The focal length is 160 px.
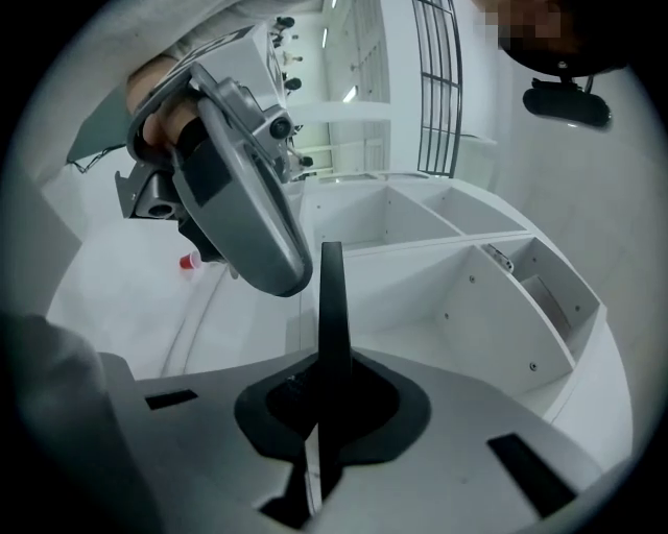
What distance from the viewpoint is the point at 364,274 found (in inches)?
10.11

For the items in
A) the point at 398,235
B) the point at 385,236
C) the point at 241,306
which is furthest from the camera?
the point at 385,236

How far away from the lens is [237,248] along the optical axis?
0.203ft

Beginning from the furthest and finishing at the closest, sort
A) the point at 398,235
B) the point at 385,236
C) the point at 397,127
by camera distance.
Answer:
the point at 397,127 > the point at 385,236 > the point at 398,235

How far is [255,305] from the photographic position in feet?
1.52

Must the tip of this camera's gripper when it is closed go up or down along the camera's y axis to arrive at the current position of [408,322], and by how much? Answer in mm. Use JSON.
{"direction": "down", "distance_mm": 96}

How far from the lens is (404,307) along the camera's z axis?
340mm

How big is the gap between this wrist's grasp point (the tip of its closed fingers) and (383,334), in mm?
329

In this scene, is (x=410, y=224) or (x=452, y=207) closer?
(x=410, y=224)

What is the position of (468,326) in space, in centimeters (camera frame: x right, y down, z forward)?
(28.4, 12.8, 27.2)

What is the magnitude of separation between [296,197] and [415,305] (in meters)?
0.55

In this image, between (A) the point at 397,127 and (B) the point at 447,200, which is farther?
(A) the point at 397,127

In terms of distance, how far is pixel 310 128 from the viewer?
355.7 centimetres

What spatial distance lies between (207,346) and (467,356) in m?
0.67

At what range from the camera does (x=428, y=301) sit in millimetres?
347

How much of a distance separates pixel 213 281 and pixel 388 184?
2.666 feet

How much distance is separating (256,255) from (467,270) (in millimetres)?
363

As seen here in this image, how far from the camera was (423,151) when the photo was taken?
85.45 inches

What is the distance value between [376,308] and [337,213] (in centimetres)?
45.0

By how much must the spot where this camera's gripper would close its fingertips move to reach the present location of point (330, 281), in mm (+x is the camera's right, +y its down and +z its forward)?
(2, -44, 3)

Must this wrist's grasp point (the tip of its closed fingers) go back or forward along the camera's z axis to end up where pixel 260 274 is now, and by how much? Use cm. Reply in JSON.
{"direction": "back", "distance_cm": 3.8}

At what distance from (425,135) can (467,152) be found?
3.445 ft

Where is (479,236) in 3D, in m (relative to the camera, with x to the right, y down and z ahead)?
(0.305, -0.067, 0.267)

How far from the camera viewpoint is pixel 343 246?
2.364 ft

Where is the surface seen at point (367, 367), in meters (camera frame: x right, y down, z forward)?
(0.016, 0.053, 0.075)

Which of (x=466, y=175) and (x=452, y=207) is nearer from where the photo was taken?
(x=452, y=207)

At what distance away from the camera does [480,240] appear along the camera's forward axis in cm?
25.5
